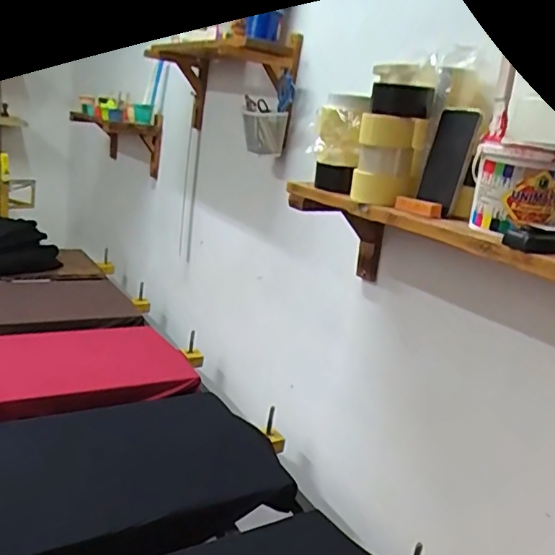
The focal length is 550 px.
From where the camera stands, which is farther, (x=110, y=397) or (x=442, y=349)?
(x=110, y=397)

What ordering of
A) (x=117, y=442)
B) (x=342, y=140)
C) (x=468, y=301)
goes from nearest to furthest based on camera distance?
(x=342, y=140) < (x=468, y=301) < (x=117, y=442)

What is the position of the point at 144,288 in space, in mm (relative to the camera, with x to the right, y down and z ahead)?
(-567, 48, 2346)

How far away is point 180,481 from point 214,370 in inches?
17.77

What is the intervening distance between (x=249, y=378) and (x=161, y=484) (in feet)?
1.26

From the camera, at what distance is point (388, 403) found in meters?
1.34

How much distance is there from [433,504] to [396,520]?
10.4 centimetres

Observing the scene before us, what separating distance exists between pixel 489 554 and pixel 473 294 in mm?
507

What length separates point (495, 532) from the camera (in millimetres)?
1042

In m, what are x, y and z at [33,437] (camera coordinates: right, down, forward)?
(-0.558, 0.367, 1.259)

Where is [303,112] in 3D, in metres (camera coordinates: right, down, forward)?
(0.072, -0.466, 1.550)

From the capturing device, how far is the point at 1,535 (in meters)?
1.24

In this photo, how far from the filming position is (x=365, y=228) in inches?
47.06

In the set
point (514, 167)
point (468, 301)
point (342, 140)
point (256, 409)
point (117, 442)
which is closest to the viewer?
point (514, 167)

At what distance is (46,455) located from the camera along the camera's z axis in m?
1.30

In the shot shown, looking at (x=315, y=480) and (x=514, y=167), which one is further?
(x=315, y=480)

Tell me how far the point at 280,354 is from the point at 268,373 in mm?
70

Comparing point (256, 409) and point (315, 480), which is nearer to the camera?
point (315, 480)

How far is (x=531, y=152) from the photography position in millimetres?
707

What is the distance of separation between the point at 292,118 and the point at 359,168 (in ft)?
2.06

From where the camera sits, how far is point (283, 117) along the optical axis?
1559 mm

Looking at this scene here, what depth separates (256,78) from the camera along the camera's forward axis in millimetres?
1805

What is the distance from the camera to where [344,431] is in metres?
1.42
